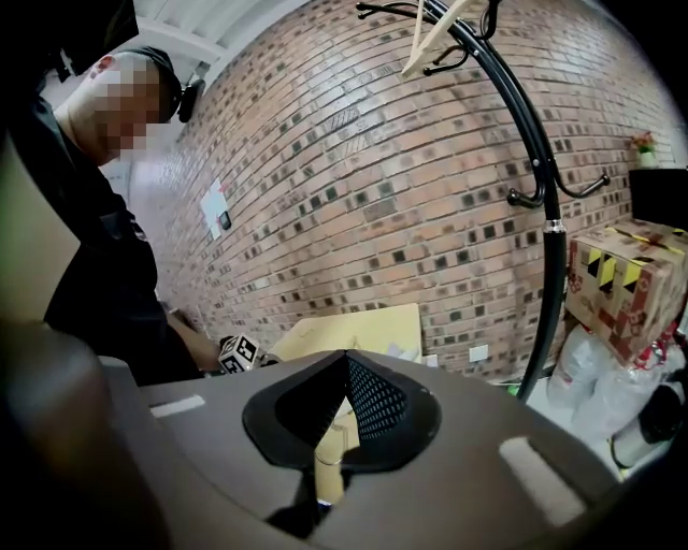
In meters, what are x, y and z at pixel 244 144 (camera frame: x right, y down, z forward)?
(-0.493, -0.623, 0.580)

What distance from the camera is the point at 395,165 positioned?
45.8 centimetres

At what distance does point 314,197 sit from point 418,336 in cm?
61.1

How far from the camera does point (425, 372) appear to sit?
7.7 cm

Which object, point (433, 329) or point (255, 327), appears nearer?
point (433, 329)

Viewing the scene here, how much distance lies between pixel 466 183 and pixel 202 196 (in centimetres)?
137.9

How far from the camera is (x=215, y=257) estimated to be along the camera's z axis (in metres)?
0.927

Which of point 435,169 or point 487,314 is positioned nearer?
point 435,169

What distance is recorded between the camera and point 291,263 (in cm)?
72.6

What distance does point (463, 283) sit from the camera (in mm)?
517

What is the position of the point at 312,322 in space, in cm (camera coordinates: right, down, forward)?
(-17.2, 24.6, 77.8)

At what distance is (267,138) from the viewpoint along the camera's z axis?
0.541 meters

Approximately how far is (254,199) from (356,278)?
1.991 ft

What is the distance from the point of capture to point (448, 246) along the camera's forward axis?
1.622 feet

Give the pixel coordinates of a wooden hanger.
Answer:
(430,38)

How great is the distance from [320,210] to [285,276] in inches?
14.66

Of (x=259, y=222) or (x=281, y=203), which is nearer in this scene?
(x=281, y=203)

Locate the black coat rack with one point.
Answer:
(548, 269)

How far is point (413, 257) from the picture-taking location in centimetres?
54.8
